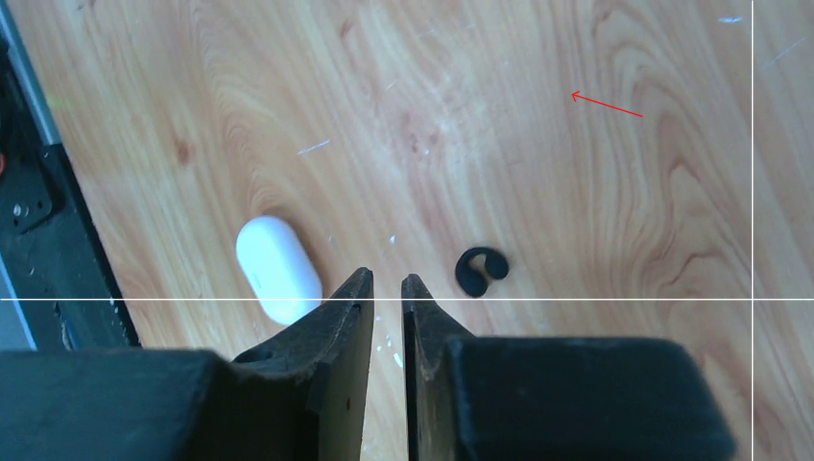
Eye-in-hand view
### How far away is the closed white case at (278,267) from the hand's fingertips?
104 millimeters

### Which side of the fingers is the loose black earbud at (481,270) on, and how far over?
right 46 millimeters

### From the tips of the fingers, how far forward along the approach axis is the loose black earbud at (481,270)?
36 millimeters

